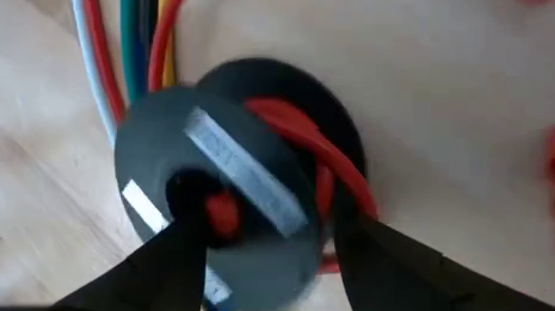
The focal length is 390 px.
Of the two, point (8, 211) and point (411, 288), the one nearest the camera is point (411, 288).
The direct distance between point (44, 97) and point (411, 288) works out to 7.1 inches.
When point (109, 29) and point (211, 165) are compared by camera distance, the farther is point (109, 29).
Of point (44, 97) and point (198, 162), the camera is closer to point (198, 162).
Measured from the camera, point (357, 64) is 4.0 inches away.
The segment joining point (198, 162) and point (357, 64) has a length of 1.9 inches.
